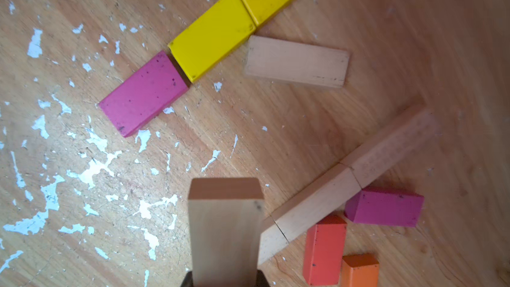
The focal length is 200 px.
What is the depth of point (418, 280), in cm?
21.6
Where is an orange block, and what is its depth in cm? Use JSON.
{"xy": [359, 281], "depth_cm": 19.6}
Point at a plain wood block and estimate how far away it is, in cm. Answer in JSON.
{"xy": [286, 61], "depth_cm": 14.8}
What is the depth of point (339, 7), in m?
0.15
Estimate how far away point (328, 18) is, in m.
0.15
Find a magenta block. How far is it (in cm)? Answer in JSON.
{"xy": [155, 85], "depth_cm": 14.6}
